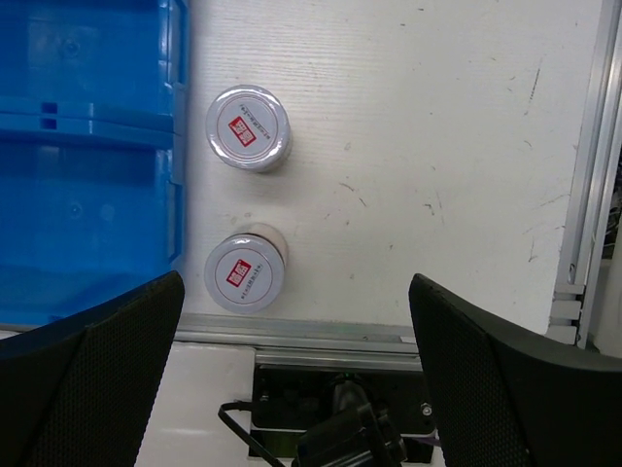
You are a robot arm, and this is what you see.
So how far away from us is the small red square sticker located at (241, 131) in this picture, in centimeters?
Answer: 27.7 cm
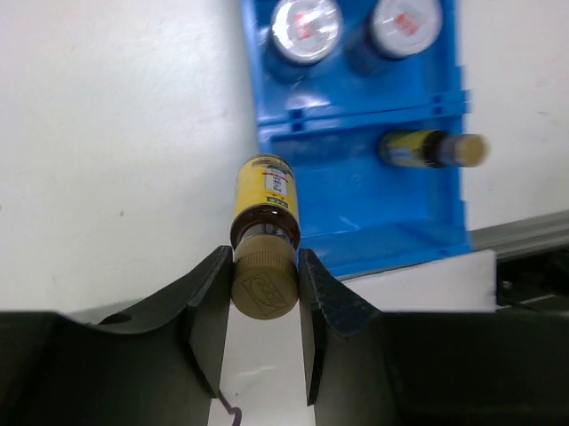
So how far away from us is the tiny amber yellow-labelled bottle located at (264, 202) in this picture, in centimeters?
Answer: 17.1 cm
